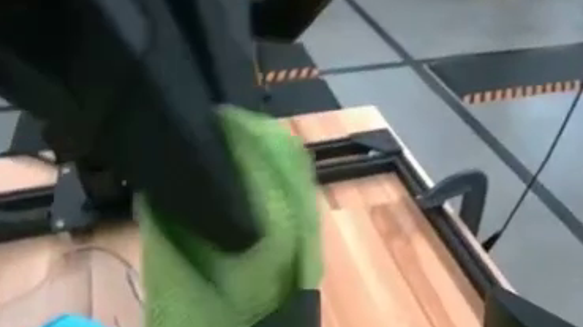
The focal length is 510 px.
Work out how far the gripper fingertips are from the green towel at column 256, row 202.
3.9 cm
